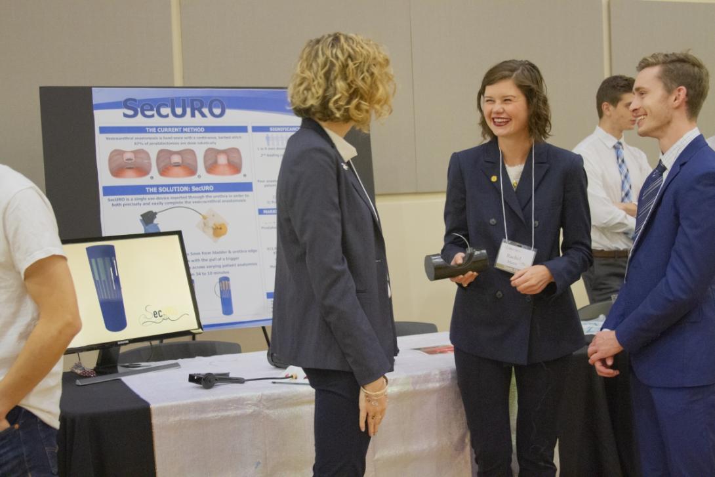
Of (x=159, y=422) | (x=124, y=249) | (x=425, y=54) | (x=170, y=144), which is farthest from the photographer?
(x=425, y=54)

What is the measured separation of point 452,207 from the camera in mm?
2301

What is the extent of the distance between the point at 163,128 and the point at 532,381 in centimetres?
221

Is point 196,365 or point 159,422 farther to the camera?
point 196,365

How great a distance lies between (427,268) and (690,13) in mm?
4168

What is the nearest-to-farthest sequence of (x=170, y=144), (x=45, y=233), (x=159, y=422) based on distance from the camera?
(x=45, y=233) < (x=159, y=422) < (x=170, y=144)

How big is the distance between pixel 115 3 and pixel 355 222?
2.88 m

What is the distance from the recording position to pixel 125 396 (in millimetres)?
2162

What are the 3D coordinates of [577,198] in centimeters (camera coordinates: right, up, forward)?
(66, 12, 218)

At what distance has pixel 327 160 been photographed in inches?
61.0

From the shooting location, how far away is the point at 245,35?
13.5 ft

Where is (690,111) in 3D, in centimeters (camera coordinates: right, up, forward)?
(93, 36, 205)

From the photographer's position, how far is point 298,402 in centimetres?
222

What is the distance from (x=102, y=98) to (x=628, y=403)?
2613mm

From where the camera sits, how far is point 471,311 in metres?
2.21

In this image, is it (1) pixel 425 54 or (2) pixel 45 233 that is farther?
(1) pixel 425 54

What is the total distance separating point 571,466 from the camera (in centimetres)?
254

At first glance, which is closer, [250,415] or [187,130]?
[250,415]

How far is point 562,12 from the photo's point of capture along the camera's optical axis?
4895mm

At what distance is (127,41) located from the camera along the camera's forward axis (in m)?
3.92

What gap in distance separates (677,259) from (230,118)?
2355 millimetres

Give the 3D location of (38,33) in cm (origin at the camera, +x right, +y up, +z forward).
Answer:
(-165, 106, 378)

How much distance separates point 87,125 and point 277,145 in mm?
898
